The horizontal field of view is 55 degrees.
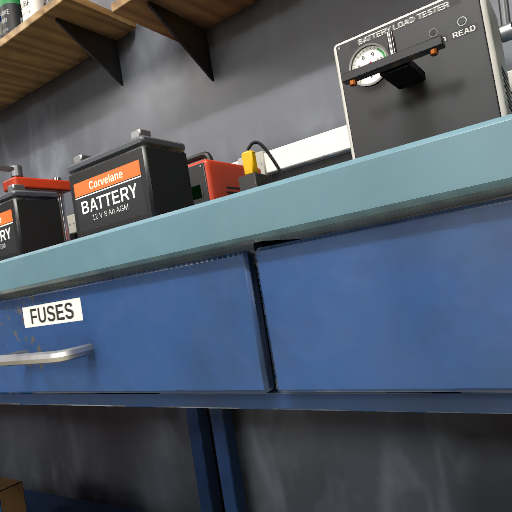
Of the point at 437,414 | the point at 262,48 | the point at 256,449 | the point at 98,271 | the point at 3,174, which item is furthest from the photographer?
the point at 3,174

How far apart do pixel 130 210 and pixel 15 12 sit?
1.131m

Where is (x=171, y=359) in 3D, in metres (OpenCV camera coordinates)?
(-0.077, 0.095, 0.449)

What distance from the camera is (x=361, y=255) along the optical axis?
0.342 meters

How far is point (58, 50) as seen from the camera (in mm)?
1383

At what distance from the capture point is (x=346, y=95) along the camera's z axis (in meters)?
0.757

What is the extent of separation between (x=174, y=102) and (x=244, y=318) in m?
1.004

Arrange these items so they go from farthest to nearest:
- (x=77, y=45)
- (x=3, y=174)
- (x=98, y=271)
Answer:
(x=3, y=174)
(x=77, y=45)
(x=98, y=271)

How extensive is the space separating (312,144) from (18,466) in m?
1.596

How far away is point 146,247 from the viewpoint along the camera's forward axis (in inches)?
17.51

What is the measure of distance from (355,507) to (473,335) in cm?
90.1

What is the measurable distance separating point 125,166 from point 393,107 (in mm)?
402

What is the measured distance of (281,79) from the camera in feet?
3.599

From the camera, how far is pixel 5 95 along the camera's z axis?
1.609 metres

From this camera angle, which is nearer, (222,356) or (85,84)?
(222,356)

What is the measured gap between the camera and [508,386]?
0.295 metres

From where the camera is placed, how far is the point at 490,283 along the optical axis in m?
0.298

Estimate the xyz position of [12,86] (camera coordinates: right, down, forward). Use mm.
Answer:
(-771, -537, 1554)

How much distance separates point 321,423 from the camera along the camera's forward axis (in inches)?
42.90

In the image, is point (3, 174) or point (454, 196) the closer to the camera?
point (454, 196)

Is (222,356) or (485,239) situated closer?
(485,239)

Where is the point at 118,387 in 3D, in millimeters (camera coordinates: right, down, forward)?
(-138, 132, 492)

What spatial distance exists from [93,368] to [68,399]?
84 millimetres
